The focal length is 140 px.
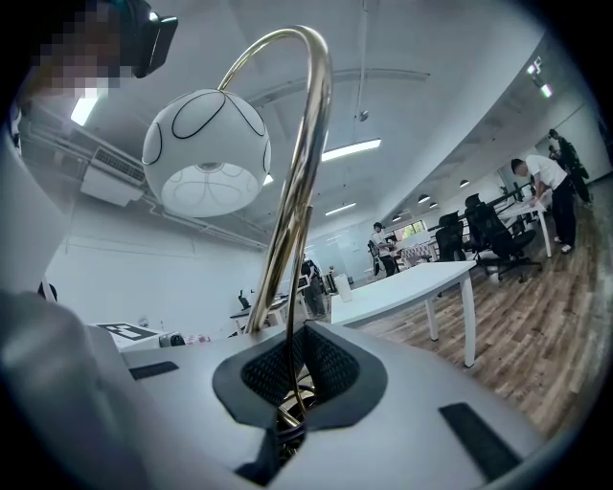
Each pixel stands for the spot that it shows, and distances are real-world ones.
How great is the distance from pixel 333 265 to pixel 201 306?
170.66 inches

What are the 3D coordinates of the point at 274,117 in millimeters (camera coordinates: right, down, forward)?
(-531, -2115, 1841)

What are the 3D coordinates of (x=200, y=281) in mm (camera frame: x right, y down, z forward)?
(-2402, 764, 2796)

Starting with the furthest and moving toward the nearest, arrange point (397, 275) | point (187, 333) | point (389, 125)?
point (389, 125) → point (187, 333) → point (397, 275)

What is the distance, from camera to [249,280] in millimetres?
4564

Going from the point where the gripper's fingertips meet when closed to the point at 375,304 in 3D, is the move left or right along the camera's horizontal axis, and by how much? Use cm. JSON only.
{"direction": "right", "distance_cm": 36.7}

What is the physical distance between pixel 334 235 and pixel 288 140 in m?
3.655

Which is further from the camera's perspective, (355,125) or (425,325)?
(355,125)

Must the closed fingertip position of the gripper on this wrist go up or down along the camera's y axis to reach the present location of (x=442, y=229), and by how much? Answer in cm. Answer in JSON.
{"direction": "up", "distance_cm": 28.8}

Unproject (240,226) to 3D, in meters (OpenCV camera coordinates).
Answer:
(-2.304, -0.752, 4.745)

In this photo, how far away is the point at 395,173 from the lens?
11.952ft

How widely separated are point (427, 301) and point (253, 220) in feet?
18.336

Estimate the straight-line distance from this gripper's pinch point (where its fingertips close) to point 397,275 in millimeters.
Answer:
1278

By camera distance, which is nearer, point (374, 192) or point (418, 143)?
point (418, 143)

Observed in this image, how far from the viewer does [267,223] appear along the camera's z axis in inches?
226.41

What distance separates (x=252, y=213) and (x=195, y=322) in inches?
145.76

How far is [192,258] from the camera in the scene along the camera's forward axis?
9.062ft

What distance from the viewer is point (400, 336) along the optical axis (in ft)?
4.286

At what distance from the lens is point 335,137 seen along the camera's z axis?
2706mm

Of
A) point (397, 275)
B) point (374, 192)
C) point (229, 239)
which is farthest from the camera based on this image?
point (374, 192)

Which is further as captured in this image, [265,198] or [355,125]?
[265,198]

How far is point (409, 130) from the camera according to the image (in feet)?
7.643

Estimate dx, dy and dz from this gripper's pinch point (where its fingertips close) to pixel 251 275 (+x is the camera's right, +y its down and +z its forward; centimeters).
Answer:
(-192.3, 88.9, 467.6)

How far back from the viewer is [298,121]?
2.102 meters

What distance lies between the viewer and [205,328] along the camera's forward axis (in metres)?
2.444

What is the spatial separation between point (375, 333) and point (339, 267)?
3785 millimetres

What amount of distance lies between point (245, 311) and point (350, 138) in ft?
13.109
